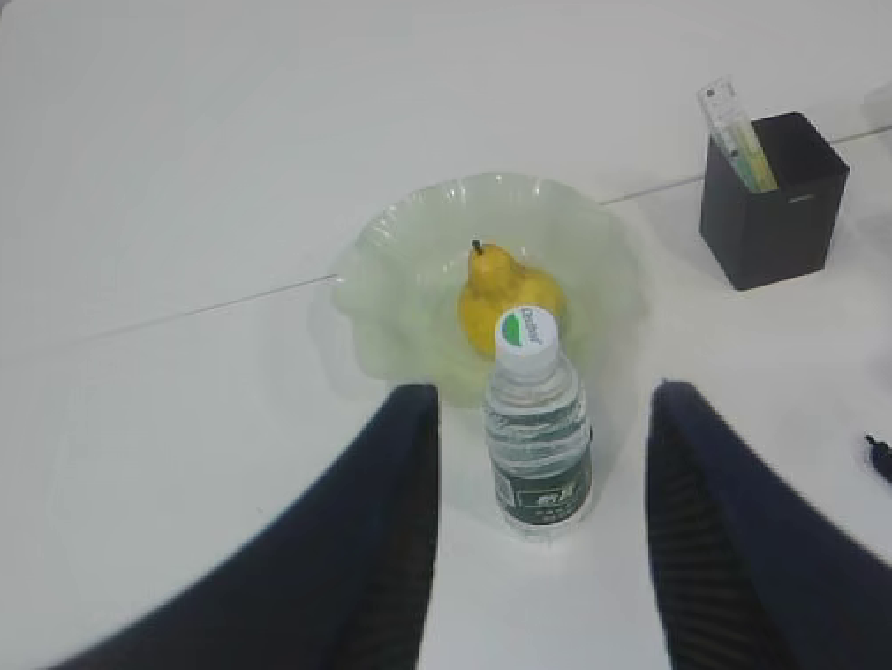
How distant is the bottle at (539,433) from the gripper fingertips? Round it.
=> 34 cm
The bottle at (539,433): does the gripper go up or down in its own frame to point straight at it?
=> down
